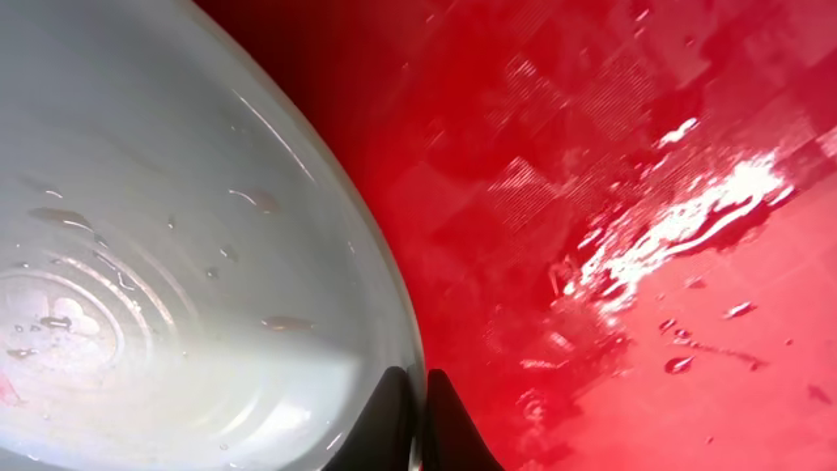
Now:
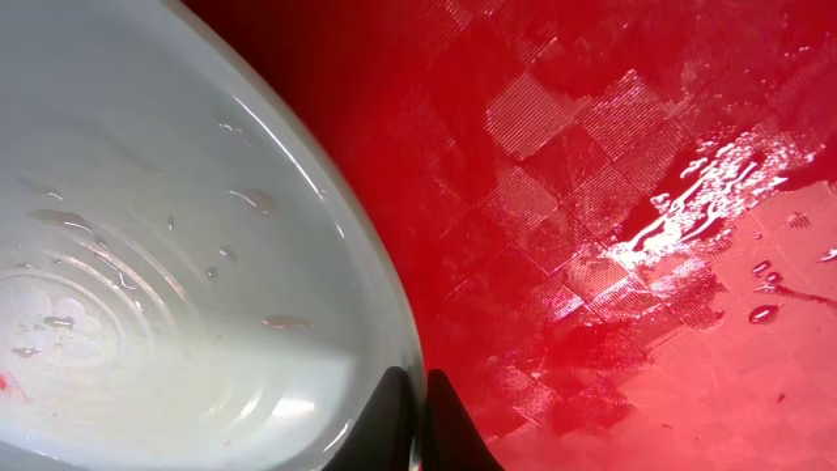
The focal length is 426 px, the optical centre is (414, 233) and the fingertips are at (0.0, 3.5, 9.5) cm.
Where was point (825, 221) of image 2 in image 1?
[721, 284]
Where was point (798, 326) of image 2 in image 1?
[712, 376]
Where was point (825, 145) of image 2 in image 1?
[708, 217]
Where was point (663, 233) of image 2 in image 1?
[573, 294]
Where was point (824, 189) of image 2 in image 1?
[714, 255]
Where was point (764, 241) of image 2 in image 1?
[667, 301]
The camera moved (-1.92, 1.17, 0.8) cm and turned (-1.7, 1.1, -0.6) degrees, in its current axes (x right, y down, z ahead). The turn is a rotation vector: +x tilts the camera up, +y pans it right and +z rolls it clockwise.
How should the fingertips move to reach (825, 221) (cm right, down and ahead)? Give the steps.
Match in image 1: (721, 284)
Lens distortion: small
With the camera's turn undone = (721, 284) rotated by (1.7, -1.1, 0.6) degrees = (707, 274)
Shift in x = 707 − 825 = -118 px
Pixels from centre = 707 − 414 = 293 px
Depth = (focal length × move right − pixels from centre × move ahead) ÷ shift = (426 × (-1.92) − 293 × 0.8) ÷ (-118) = (-817.92 − 234.4) ÷ (-118) = -1052.32 ÷ (-118) = 8.9 cm
Right of the camera = (x − centre x) × depth ÷ focal length = (825 − 414) × 8.9 ÷ 426 = 8.6 cm
Down from the camera = (y − centre y) × depth ÷ focal length = (221 − 233) × 8.9 ÷ 426 = -0.3 cm
From the fingertips = (right, down, depth) − fingertips = (8.6, -0.3, 8.9) − (0.0, 3.5, 9.5) = (8.6, -3.8, -0.6) cm
Between the fingers? no
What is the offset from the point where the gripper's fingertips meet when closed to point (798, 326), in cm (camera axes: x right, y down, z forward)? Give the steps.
Match in image 1: (712, 376)
Lens distortion: small
With the camera's turn undone = (712, 376) rotated by (1.7, -1.1, 0.6) degrees = (696, 363)
Shift in x = 696 − 798 = -102 px
Pixels from centre = 696 − 414 = 282 px
Depth = (focal length × move right − pixels from centre × move ahead) ÷ shift = (426 × (-1.92) − 282 × 0.8) ÷ (-102) = (-817.92 − 225.6) ÷ (-102) = -1043.52 ÷ (-102) = 10.2 cm
Right of the camera = (x − centre x) × depth ÷ focal length = (798 − 414) × 10.2 ÷ 426 = 9.2 cm
Down from the camera = (y − centre y) × depth ÷ focal length = (326 − 233) × 10.2 ÷ 426 = 2.2 cm
From the fingertips = (right, down, depth) − fingertips = (9.2, 2.2, 10.2) − (0.0, 3.5, 9.5) = (9.2, -1.3, 0.7) cm
Between the fingers? no
